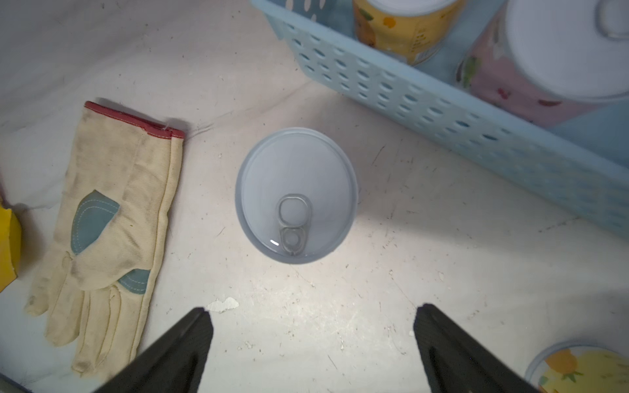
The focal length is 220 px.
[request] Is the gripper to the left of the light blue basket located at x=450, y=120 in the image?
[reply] yes
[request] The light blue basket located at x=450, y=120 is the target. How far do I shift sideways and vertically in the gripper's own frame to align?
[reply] right by 7.5 centimetres, up by 6.7 centimetres
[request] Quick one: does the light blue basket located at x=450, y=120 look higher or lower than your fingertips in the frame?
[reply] higher
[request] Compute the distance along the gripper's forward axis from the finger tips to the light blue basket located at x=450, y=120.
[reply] approximately 6.2 centimetres
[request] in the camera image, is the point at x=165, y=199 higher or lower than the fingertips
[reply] higher
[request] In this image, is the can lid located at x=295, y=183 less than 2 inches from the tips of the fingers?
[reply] no
